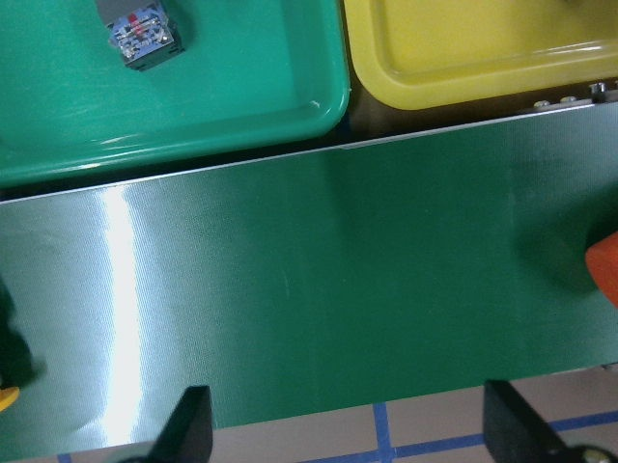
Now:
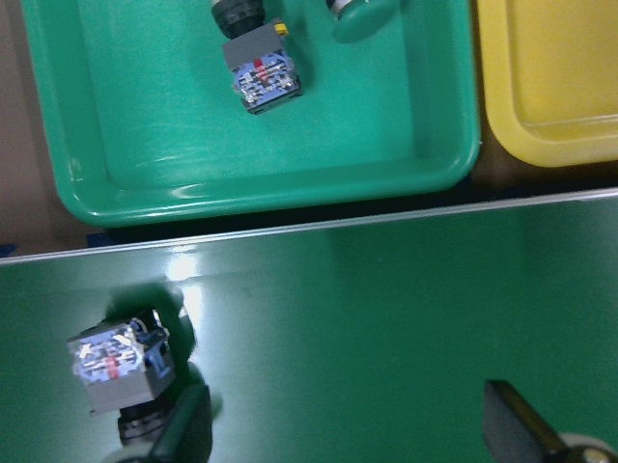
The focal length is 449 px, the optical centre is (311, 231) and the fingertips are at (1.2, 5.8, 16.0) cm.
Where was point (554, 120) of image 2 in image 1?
[416, 66]
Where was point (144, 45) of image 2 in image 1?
[25, 4]
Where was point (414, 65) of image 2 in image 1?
[290, 17]
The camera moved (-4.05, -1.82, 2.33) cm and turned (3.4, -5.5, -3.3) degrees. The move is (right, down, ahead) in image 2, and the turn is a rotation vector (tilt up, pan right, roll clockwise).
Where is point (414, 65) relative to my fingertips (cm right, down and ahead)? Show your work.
In image 1: (290, 17)
Lens distortion: small
Corrected for the turn = (290, 17) rotated by (-3.4, 5.5, 3.3) degrees = (344, 49)
Shift in x = 344 - 414 = -70 px
Pixels from centre = 344 - 311 = 33 px
Depth = (focal length * move right - pixels from centre * move ahead) / shift = (449 * (-4.05) - 33 * 2.33) / (-70) = (-1818.45 - 76.89) / (-70) = -1895.34 / (-70) = 27.1 cm
Right of the camera = (x - centre x) * depth / focal length = (414 - 311) * 27.1 / 449 = 6.2 cm
Down from the camera = (y - centre y) * depth / focal length = (65 - 231) * 27.1 / 449 = -10.0 cm
Offset = (right, down, depth) - fingertips = (6.2, -10.0, 27.1) - (1.2, 5.8, 16.0) = (5.0, -15.8, 11.1) cm
Is that point where the fingertips would close? no
